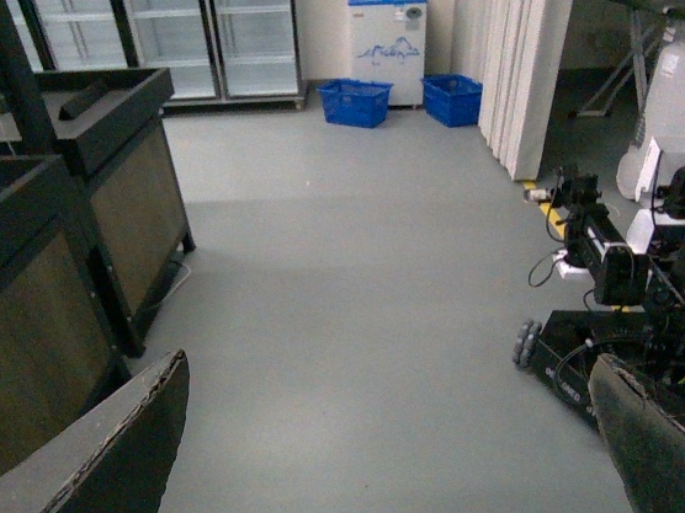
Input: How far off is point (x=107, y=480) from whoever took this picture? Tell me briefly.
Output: Measured from the camera, point (x=107, y=480) is 7.2cm away.
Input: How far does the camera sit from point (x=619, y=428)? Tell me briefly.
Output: From where the picture was taken, point (x=619, y=428) is about 8.9cm away.
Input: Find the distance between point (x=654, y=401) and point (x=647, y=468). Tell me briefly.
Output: The actual distance between point (x=654, y=401) and point (x=647, y=468) is close to 1.2cm.
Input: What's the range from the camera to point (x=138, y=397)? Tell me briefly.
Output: Point (x=138, y=397) sits 8.2cm from the camera.
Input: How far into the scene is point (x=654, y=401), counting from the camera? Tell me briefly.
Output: The z-distance from the camera to point (x=654, y=401) is 8.1cm.
